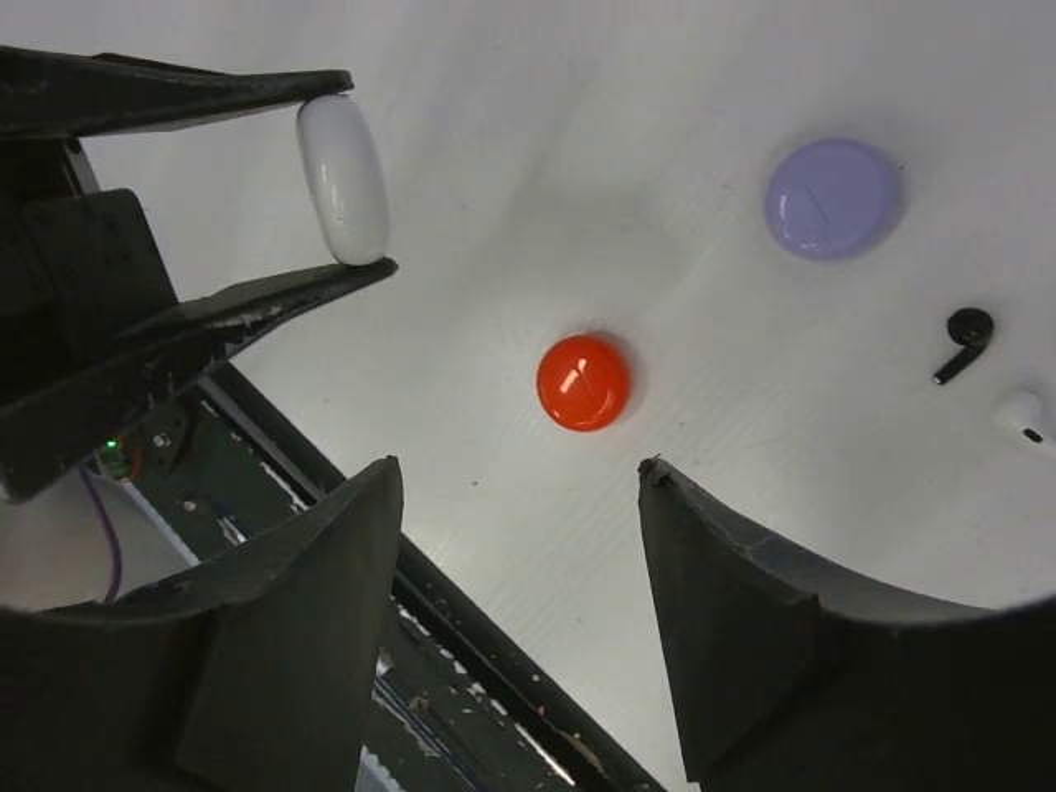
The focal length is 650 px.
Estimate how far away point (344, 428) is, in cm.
41.7
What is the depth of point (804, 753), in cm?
6.8
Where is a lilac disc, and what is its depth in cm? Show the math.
Location: (832, 198)
Edges: (833, 139), (833, 259)
Apparent size = 259 - 139 = 120 px
Physical size ≈ 4.8 cm
Distance from the camera = focal length × physical size / apparent size = 650 × 4.8 / 120 = 26.0 cm
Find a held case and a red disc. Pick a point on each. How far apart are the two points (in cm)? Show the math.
Held case: at (342, 179), depth ≈ 17.3 cm
Red disc: at (583, 381), depth ≈ 31.9 cm
Offset across the image ≈ 9.3 cm
Depth offset = 31.9 - 17.3 = 14.6 cm
Distance = √(offset across the image² + depth offset²) = √(9.3² + 14.6²) = 17.3 cm
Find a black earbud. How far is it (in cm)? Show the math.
Location: (962, 337)
Edges: (959, 371), (975, 307)
Apparent size = √((975 - 959)² + (371 - 307)²) = 66 px
Physical size ≈ 2.6 cm
Distance from the camera = focal length × physical size / apparent size = 650 × 2.6 / 66 = 25.6 cm
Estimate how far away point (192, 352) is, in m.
0.17
